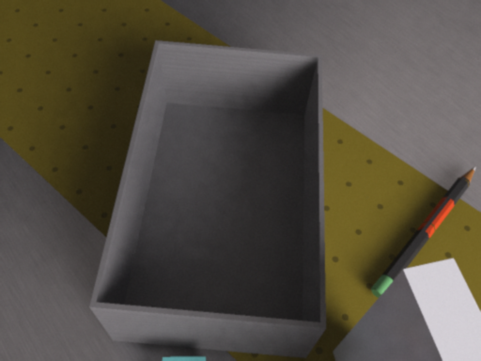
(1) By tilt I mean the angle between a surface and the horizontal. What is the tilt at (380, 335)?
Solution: 90°
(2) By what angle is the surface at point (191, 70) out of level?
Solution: 90°
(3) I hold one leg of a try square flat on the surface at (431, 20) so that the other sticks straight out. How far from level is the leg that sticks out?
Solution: 90°
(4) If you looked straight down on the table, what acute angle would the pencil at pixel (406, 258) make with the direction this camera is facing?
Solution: 38°
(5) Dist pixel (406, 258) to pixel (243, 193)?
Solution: 12.1 cm
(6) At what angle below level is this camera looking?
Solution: 58°
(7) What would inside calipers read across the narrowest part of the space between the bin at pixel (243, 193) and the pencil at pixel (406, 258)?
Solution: 4.2 cm
